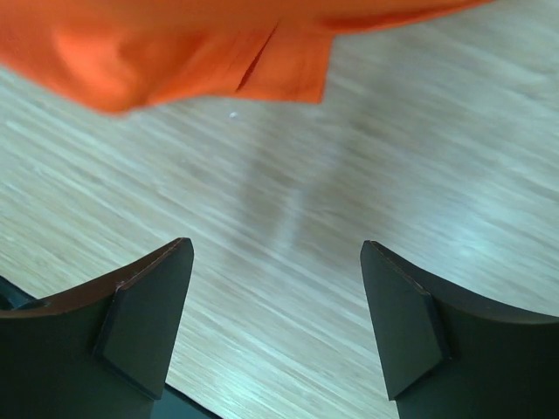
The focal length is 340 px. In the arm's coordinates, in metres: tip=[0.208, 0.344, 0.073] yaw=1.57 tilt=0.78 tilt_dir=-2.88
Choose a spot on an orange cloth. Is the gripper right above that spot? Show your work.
Orange cloth: at (115, 56)
Going straight down, the gripper lands at: (300, 227)
Offset right in the image ≈ -0.114 m
Offset up in the image ≈ 0.104 m
Image right, in the arm's axes = (cos(yaw), sin(yaw)) = (cos(1.57), sin(1.57)) = (0.001, 1.000)
Image up, in the arm's axes = (-sin(yaw), cos(yaw)) = (-1.000, 0.001)
Move = offset right · image right + offset up · image up = -0.114 · (0.001, 1.000) + 0.104 · (-1.000, 0.001) = (-0.104, -0.114) m
New position = tip + move = (0.208, 0.344) + (-0.104, -0.114) = (0.104, 0.230) m
Distance to move = √((-0.104)² + (-0.114)²) = 0.154 m
Lined up (within 0.02 m)? 0.154 ≥ 0.02, so no
